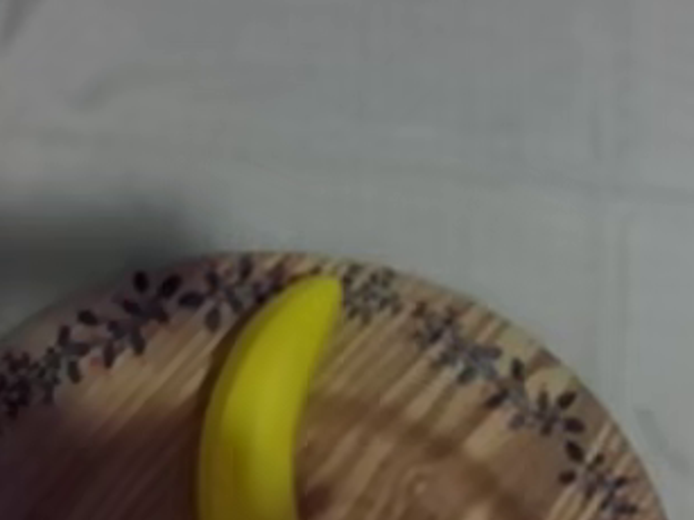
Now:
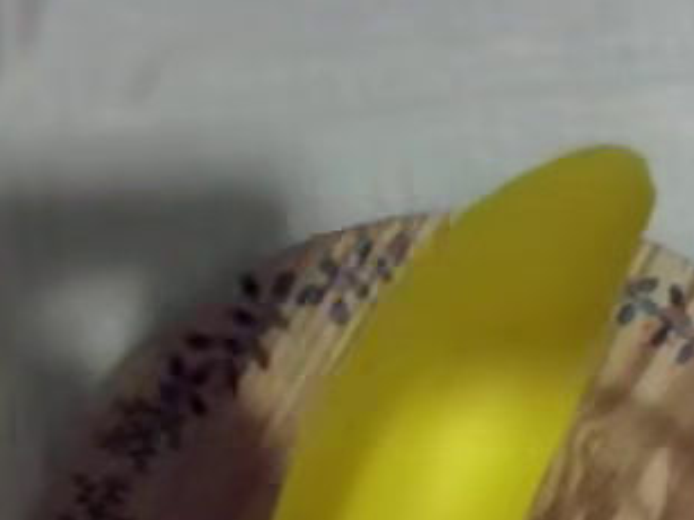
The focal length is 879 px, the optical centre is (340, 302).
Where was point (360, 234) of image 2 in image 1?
[245, 258]
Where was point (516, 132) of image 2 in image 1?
[404, 201]
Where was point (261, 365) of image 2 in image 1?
[136, 350]
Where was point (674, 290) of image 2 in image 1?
[516, 363]
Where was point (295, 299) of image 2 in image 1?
[177, 300]
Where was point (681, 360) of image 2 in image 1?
[512, 426]
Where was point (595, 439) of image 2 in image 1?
[421, 482]
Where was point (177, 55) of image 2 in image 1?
[129, 76]
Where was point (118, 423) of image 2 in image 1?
[4, 373]
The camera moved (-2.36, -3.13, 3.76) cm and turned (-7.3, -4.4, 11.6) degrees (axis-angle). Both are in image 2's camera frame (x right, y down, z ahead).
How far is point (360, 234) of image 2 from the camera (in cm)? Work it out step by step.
Match in image 1: (245, 258)
Lens distortion: small
Without the rotation = (245, 258) rotated by (7.3, 4.4, -11.6) degrees = (293, 159)
Disparity in y = 159 - 234 = -75 px
Pixels from centre = 159 - 302 = -143 px
Depth = (focal length * move down - pixels from centre * move ahead) / disparity = (879 * (-3.13) - (-143) * 3.76) / (-75) = (-2751.27 - (-537.68)) / (-75) = -2213.59 / (-75) = 29.5 cm
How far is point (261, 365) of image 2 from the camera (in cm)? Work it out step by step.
Match in image 1: (136, 350)
Lens distortion: small
Without the rotation = (136, 350) rotated by (7.3, 4.4, -11.6) degrees = (208, 271)
Disparity in y = 271 - 365 = -94 px
Pixels from centre = 271 - 302 = -31 px
Depth = (focal length * move down - pixels from centre * move ahead) / disparity = (879 * (-3.13) - (-31) * 3.76) / (-94) = (-2751.27 - (-116.56)) / (-94) = -2634.71 / (-94) = 28.0 cm
